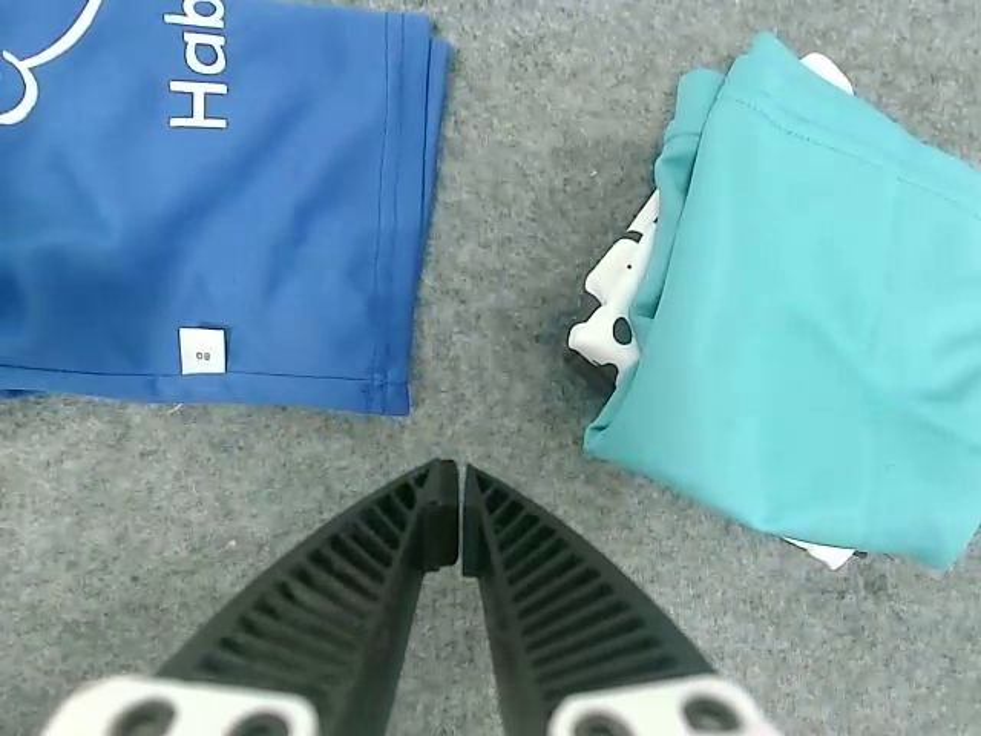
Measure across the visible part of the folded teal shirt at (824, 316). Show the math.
Actual size ≈ 16.1 cm
Endpoints: (769, 532), (877, 112)
Size in pixels = sqrt((877 - 769)^2 + (532 - 112)^2) = 434 px
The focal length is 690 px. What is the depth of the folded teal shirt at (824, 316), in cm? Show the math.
Depth = focal length * actual size / size in pixels = 690 * 16.1 / 434 = 25.6 cm
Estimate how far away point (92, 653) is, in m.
0.234
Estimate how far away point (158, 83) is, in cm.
24.5
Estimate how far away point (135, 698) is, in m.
0.072
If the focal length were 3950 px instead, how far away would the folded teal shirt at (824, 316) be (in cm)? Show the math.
Depth = focal length * actual size / size in pixels = 3950 * 16.1 / 434 = 146.5 cm
